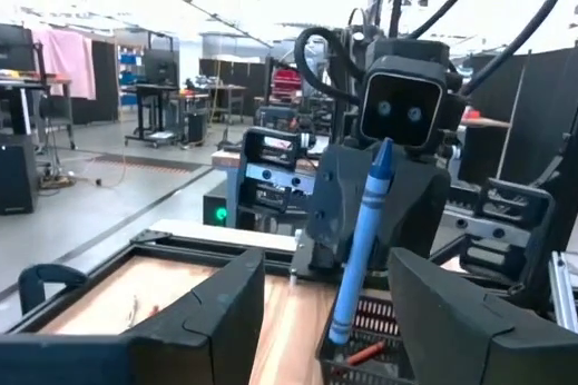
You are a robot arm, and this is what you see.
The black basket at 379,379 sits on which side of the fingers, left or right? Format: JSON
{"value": "right"}
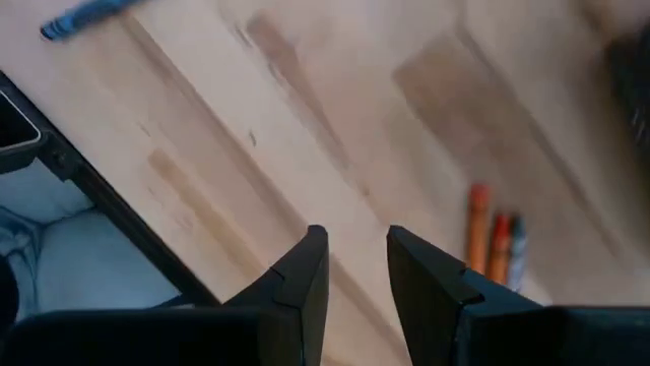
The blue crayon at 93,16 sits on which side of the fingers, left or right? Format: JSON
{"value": "left"}
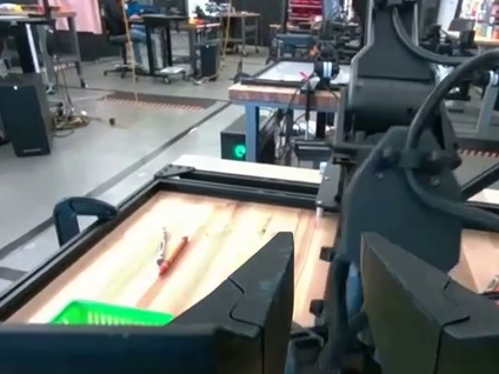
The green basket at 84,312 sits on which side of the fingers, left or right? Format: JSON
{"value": "left"}
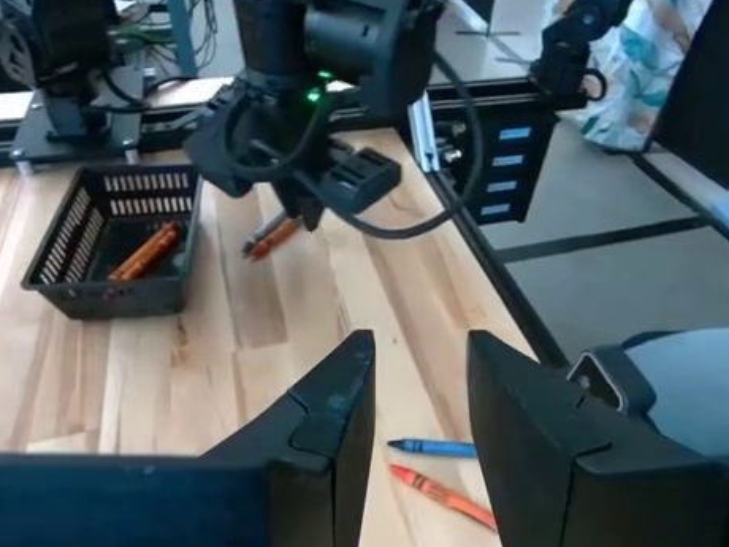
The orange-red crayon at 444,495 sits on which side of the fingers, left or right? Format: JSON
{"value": "right"}
